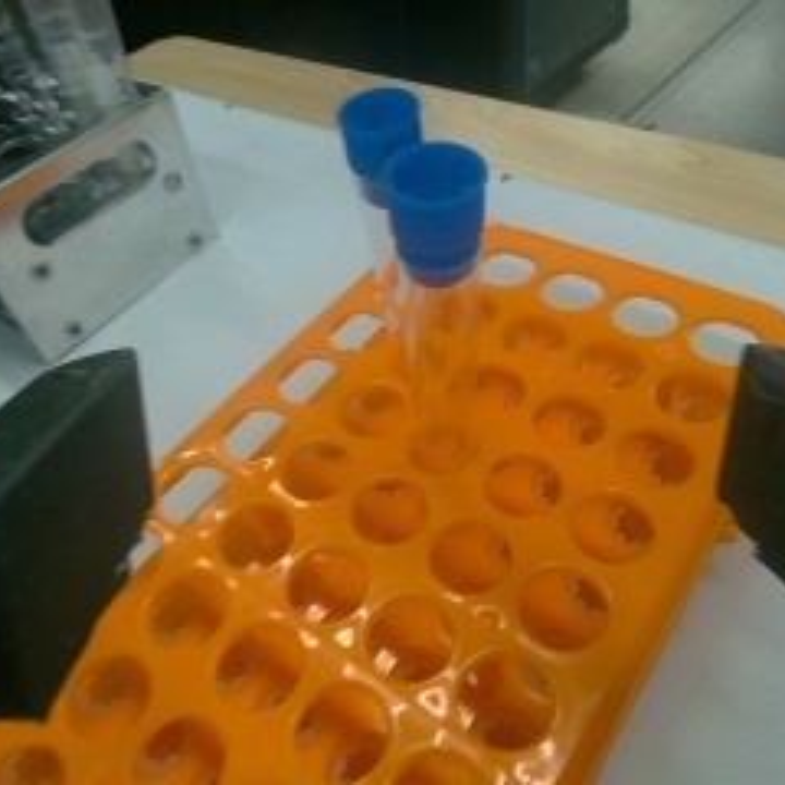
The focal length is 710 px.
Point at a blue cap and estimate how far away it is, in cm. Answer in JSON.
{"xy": [436, 171], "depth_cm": 11.5}
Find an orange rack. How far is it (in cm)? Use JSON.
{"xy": [384, 623], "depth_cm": 15.0}
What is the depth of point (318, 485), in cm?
17.7
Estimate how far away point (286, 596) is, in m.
0.155
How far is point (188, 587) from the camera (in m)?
0.161
